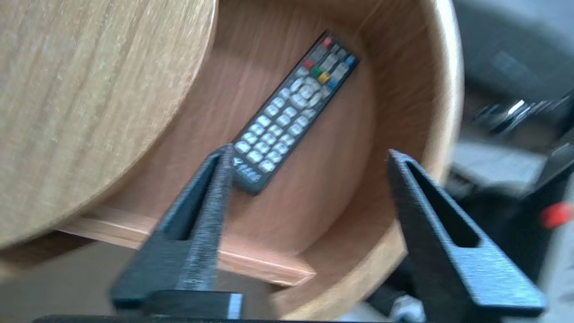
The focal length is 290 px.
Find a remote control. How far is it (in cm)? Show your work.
Location: (267, 139)
Opposite edges: (234, 182), (341, 44)
Size in pixels = sqrt((341 - 234)**2 + (182 - 44)**2) = 175 px
Physical size ~ 17.7 cm
Depth = focal length * physical size / size in pixels = 290 * 17.7 / 175 = 29.3 cm
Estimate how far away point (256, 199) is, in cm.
29.5
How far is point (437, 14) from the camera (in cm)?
22.7
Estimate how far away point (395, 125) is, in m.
0.278
